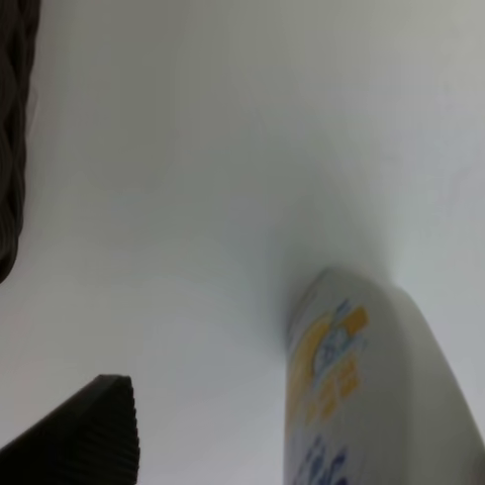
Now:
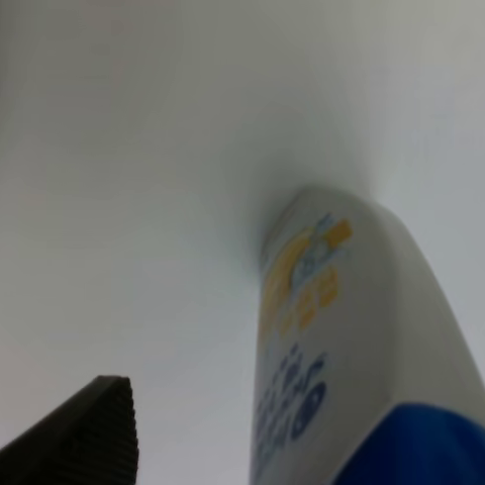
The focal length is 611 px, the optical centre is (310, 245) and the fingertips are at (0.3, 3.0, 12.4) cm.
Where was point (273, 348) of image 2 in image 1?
[299, 436]
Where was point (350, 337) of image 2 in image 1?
[369, 432]
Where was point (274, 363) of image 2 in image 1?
[300, 452]
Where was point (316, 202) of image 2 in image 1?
[335, 286]
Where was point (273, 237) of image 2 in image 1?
[296, 318]
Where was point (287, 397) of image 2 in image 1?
out of view
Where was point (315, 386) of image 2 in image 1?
[338, 481]
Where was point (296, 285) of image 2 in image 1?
[318, 372]
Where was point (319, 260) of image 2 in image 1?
[339, 348]
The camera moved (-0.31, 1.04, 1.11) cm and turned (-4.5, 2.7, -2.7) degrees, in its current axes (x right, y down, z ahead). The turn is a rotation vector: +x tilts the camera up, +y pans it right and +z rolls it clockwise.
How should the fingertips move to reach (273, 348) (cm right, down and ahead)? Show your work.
In image 1: (299, 436)
Lens distortion: small
Corrected for the turn = (299, 436) rotated by (4.5, -2.7, 2.7) degrees = (263, 383)
Parallax in y = 383 - 348 = 35 px
Pixels from centre = 383 - 245 = 138 px
Depth = (focal length · move down - pixels from centre · move ahead) / parallax = (611 · 1.04 - 138 · 1.11) / 35 = (635.44 - 153.18) / 35 = 482.26 / 35 = 13.8 cm
Right of the camera = (x - centre x) · depth / focal length = (273 - 310) · 13.8 / 611 = -0.8 cm
Down from the camera = (y - centre y) · depth / focal length = (348 - 245) · 13.8 / 611 = 2.3 cm
Offset = (right, down, depth) - fingertips = (-0.8, 2.3, 13.8) - (0.3, 3.0, 12.4) = (-1.1, -0.7, 1.4) cm
If I closed now, would that point be between the fingertips? no
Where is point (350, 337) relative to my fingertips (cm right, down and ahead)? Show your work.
In image 1: (369, 432)
Lens distortion: small
Corrected for the turn = (369, 432) rotated by (4.5, -2.7, 2.7) degrees = (332, 382)
Parallax in y = 382 - 337 = 45 px
Pixels from centre = 382 - 245 = 137 px
Depth = (focal length · move down - pixels from centre · move ahead) / parallax = (611 · 1.04 - 137 · 1.11) / 45 = (635.44 - 152.07) / 45 = 483.37 / 45 = 10.7 cm
Right of the camera = (x - centre x) · depth / focal length = (350 - 310) · 10.7 / 611 = 0.7 cm
Down from the camera = (y - centre y) · depth / focal length = (337 - 245) · 10.7 / 611 = 1.6 cm
Offset = (right, down, depth) - fingertips = (0.7, 1.6, 10.7) - (0.3, 3.0, 12.4) = (0.4, -1.4, -1.7) cm
If I closed now, would that point be between the fingertips? no
